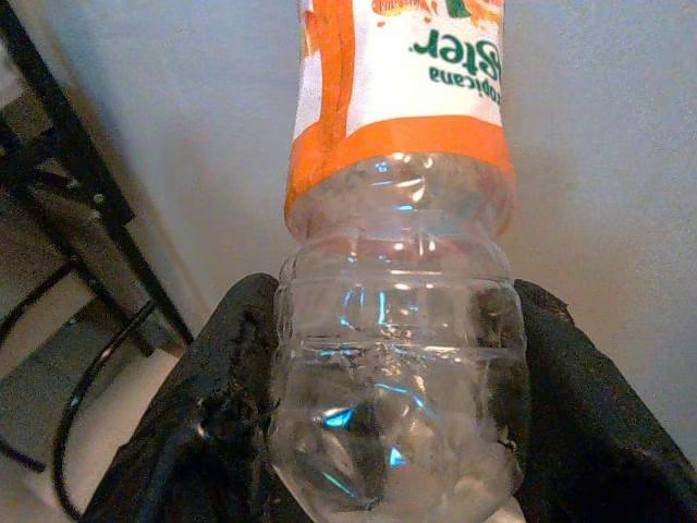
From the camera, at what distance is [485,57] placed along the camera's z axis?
0.09 m

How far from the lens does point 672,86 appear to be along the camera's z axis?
22.1cm

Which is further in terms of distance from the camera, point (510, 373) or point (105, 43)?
point (105, 43)

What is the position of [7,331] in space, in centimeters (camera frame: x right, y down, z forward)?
(-49.0, 10.7, 63.0)

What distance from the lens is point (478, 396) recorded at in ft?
0.22

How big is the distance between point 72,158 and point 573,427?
0.54 meters

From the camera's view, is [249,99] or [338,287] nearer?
[338,287]

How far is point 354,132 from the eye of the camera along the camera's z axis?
8.5 centimetres

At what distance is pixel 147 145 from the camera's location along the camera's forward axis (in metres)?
0.51

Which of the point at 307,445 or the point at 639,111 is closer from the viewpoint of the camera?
the point at 307,445

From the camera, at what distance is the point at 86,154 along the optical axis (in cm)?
47.9

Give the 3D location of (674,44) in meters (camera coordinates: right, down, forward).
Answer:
(0.154, -0.101, 0.209)

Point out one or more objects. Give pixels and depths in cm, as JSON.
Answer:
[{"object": "bottle", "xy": [398, 328], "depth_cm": 6.9}]

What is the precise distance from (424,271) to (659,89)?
0.23m

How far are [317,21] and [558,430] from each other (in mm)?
94

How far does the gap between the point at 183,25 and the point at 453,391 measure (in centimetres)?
38.3

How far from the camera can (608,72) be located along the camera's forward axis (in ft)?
0.75

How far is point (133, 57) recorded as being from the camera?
0.41 meters
